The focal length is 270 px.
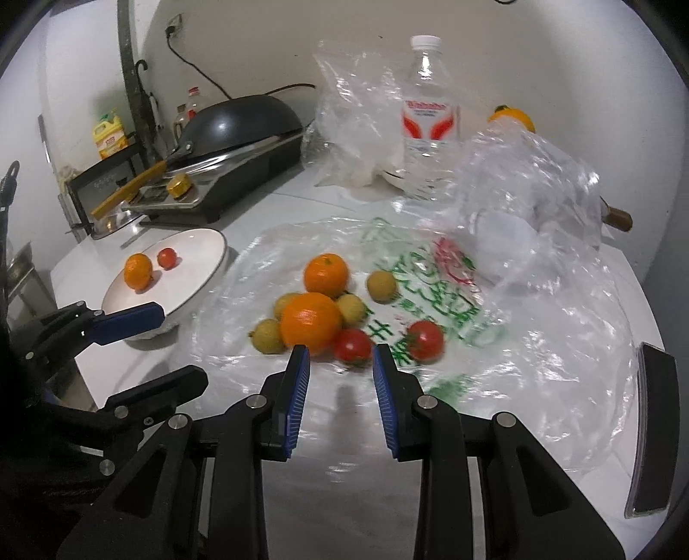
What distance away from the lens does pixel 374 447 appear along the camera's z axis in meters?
0.132

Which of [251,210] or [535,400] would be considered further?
[251,210]

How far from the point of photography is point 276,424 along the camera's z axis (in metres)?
0.071

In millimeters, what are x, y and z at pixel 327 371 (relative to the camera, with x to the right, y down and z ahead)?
(-9, 62, 177)

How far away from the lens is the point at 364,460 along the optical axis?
0.126 meters

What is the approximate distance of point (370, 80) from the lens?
0.265 m

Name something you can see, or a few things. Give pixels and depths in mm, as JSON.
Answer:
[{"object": "tomato", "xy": [352, 345], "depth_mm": 167}]

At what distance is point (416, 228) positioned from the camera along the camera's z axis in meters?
0.212

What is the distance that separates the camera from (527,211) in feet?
0.569

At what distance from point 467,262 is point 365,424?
0.482 feet

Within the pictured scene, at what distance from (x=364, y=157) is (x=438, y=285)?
0.227 metres

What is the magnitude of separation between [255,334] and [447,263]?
16.5cm

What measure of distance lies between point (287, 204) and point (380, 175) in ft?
0.507

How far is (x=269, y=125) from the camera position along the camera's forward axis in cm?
45.0

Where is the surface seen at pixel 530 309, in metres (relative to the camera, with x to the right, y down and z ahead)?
(0.137, 0.020, 0.155)

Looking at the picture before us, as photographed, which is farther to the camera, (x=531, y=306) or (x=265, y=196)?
(x=265, y=196)

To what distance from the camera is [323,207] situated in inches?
14.81

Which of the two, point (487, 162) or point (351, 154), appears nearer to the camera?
point (487, 162)
